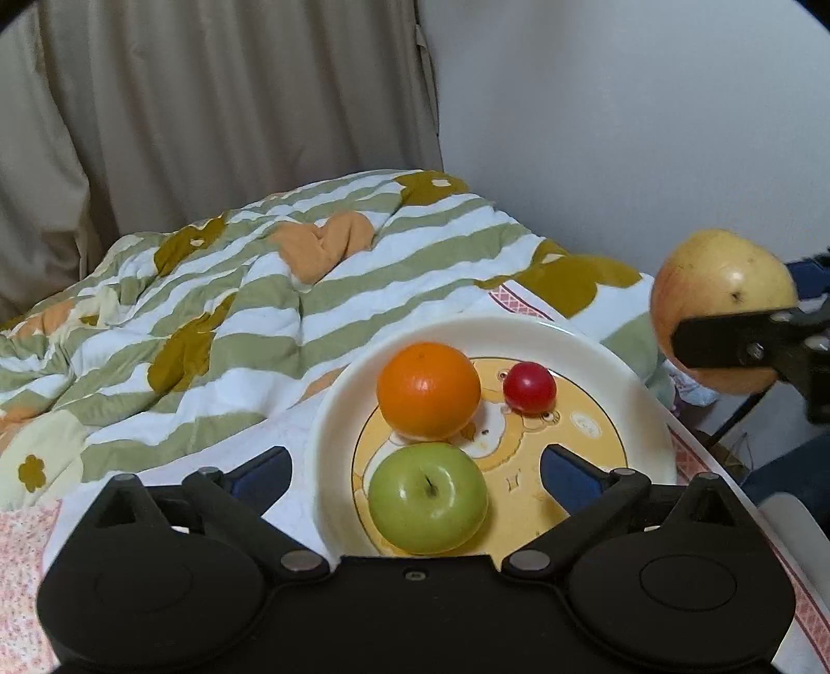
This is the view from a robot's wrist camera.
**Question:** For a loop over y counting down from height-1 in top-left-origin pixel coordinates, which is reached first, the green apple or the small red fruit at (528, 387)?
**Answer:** the green apple

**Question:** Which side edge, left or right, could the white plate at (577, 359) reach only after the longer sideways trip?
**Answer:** left

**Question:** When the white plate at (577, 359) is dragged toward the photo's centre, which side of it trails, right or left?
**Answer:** right

